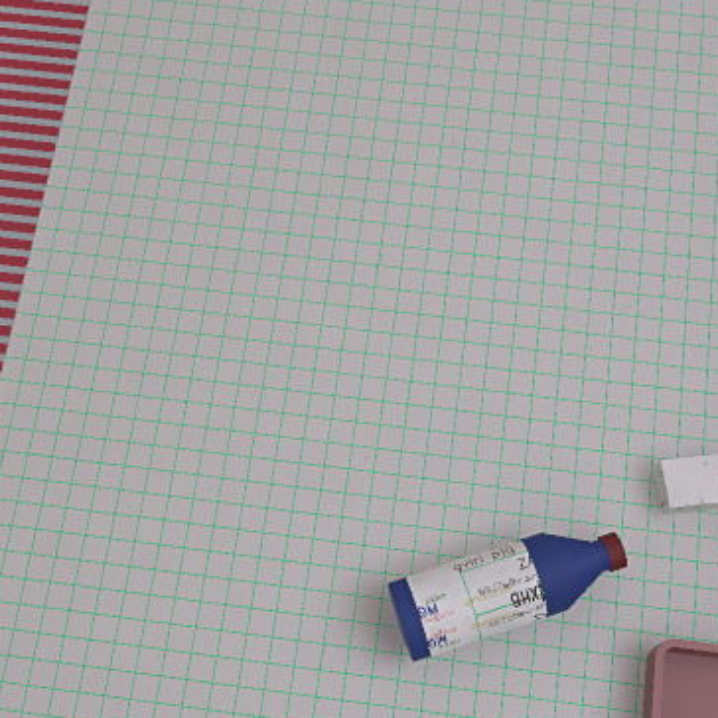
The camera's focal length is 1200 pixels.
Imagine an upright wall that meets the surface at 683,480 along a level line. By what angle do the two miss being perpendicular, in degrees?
around 0°
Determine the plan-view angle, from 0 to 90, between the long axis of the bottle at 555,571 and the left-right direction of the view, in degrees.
around 18°
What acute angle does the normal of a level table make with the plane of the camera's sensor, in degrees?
around 70°
